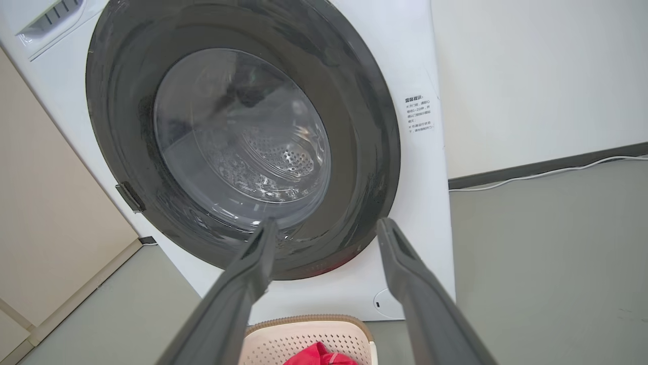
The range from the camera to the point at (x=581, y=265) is 51 cm.
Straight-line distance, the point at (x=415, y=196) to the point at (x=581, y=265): 46 cm.
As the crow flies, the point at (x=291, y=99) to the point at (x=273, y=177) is 15 cm.
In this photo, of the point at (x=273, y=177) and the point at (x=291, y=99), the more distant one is the point at (x=273, y=177).
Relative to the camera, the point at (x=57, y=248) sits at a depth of 84 cm.
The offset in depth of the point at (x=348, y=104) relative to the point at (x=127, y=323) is -48 cm.
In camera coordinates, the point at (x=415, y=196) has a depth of 37 cm.
